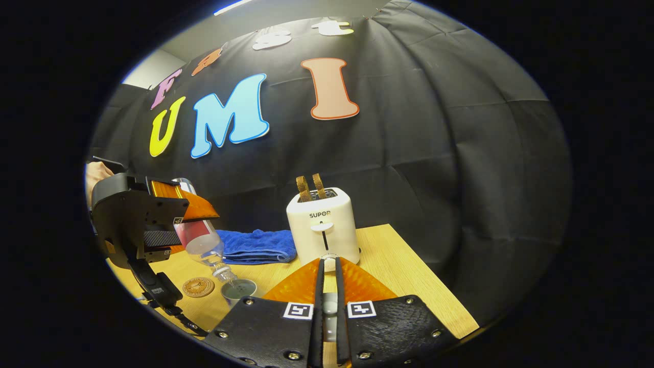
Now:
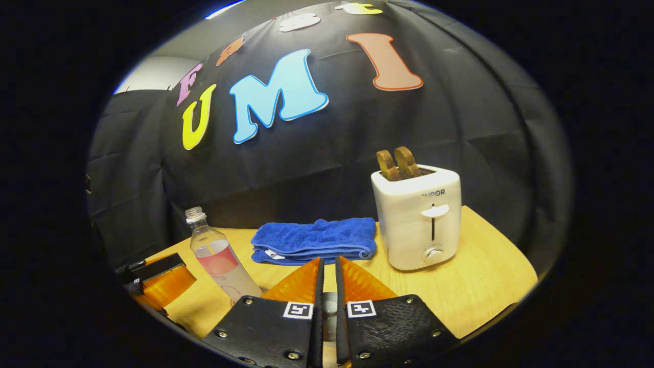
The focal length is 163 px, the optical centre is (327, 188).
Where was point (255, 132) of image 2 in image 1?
[209, 150]
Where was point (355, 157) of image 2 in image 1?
[287, 179]
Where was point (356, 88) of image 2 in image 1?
[295, 117]
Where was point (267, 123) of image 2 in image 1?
[219, 144]
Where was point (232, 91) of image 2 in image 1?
[196, 106]
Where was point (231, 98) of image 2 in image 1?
[194, 114]
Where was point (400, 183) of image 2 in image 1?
[301, 204]
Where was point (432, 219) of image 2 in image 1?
[322, 233]
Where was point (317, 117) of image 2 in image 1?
[260, 142]
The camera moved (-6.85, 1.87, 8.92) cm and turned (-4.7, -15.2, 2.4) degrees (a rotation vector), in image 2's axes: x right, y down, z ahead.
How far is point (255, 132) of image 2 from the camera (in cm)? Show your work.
Same point in image 1: (209, 150)
Lens distortion: too large to triangulate
Depth: about 45.2 cm
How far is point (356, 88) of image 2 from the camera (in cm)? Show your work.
Same point in image 1: (295, 117)
Lens distortion: too large to triangulate
Depth: about 36.4 cm
